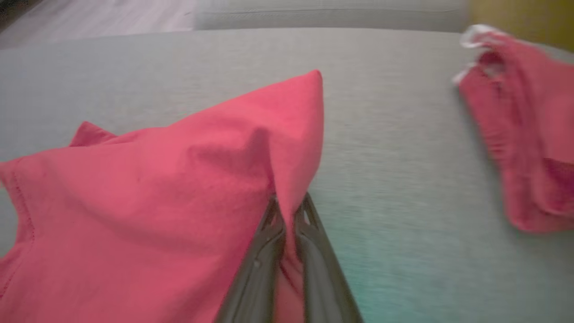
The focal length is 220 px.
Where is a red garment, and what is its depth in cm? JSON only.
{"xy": [517, 85], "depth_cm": 13.7}
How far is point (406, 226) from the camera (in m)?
0.139
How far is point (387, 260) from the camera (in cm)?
13.1
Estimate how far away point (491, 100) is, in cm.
15.9
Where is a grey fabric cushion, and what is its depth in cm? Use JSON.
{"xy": [419, 15], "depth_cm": 36.6}
